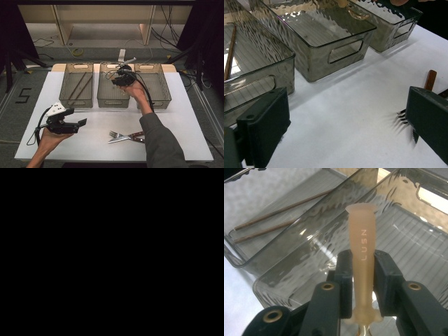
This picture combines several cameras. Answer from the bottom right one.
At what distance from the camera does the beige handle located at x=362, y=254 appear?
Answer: The estimated depth of the beige handle located at x=362, y=254 from the camera is 8.3 cm.
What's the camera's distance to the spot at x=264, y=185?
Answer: The range from the camera to the spot at x=264, y=185 is 29.2 cm.
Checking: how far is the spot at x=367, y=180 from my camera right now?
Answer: The image puts the spot at x=367, y=180 at a depth of 24.6 cm.
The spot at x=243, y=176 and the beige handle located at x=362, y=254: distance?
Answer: Taking depth into account, the spot at x=243, y=176 and the beige handle located at x=362, y=254 are 27.2 cm apart.
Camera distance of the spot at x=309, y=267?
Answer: Seen from the camera, the spot at x=309, y=267 lies at a depth of 21.2 cm.
